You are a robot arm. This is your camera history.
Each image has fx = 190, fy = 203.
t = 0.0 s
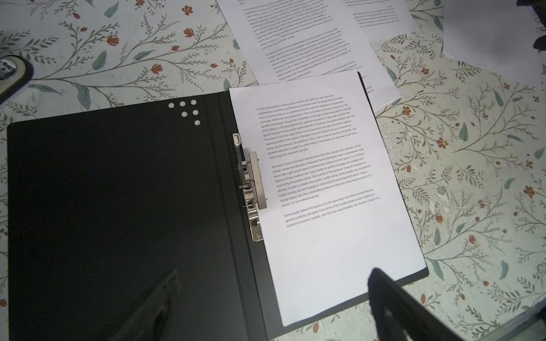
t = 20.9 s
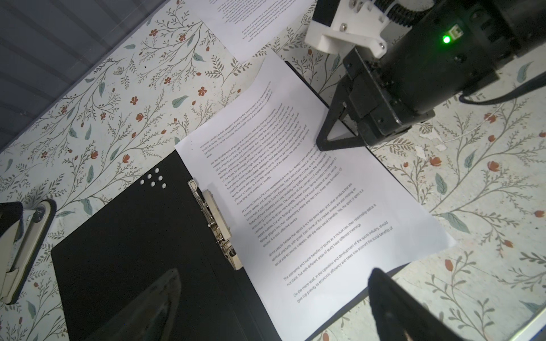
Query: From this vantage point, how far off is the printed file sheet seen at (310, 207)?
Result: 24.7 cm
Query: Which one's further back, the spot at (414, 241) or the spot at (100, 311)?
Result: the spot at (100, 311)
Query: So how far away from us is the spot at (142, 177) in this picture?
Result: 31.5 cm
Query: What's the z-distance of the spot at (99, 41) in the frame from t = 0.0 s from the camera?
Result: 27.4 cm
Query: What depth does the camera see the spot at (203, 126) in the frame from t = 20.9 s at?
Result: 31.1 cm
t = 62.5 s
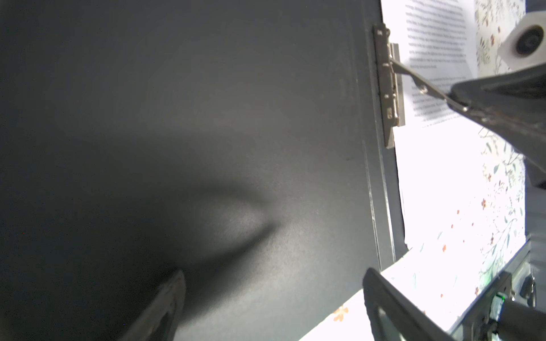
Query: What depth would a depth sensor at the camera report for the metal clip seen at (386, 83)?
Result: 16.7 cm
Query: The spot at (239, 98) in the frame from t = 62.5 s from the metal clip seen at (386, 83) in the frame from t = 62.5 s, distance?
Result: 13.7 cm
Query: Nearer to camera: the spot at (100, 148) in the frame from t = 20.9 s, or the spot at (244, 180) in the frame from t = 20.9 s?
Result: the spot at (244, 180) in the frame from t = 20.9 s
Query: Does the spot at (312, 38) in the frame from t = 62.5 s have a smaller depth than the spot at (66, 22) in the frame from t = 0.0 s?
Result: yes
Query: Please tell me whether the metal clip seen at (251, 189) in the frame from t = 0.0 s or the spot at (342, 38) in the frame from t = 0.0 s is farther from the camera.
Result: the spot at (342, 38) in the frame from t = 0.0 s
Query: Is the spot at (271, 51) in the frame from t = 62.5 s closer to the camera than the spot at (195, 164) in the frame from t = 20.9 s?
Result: yes
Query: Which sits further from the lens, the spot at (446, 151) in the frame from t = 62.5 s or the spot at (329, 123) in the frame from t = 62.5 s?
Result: the spot at (446, 151) in the frame from t = 62.5 s
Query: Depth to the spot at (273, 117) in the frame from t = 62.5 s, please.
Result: 11.7 cm
